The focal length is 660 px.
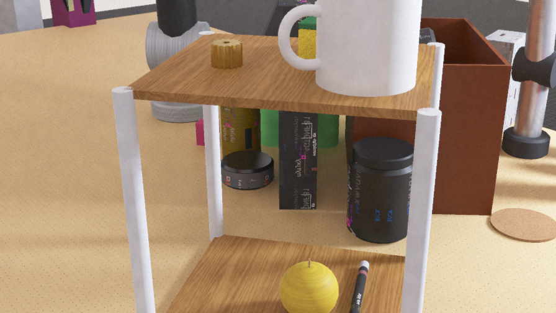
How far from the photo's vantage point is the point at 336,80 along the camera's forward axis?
1.847 ft

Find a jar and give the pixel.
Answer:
(380, 189)

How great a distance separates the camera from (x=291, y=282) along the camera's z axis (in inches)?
27.36

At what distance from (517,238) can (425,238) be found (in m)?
0.377

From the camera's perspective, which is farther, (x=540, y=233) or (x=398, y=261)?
(x=540, y=233)

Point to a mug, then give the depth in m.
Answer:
(359, 45), 0.542 m

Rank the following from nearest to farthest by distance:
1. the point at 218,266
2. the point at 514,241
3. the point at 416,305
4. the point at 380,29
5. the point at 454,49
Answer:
the point at 380,29 → the point at 416,305 → the point at 218,266 → the point at 514,241 → the point at 454,49

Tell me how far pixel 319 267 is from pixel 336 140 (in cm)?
50.0

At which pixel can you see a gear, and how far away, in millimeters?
[226, 54], 632 millimeters

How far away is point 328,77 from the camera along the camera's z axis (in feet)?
1.867

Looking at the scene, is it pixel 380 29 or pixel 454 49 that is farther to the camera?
pixel 454 49

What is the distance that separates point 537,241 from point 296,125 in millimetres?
356

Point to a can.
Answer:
(247, 170)

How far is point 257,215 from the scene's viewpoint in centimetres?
94.9

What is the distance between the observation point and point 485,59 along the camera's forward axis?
971 mm

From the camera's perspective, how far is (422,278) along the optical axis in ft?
1.892

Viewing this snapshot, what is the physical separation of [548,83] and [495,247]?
348 mm

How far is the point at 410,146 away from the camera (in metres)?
0.865

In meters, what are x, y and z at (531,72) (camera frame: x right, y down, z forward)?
(0.413, -0.136, 1.077)

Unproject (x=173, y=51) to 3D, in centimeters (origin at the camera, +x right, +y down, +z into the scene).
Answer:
(-19.8, -19.9, 125.2)

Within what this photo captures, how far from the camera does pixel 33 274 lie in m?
0.816
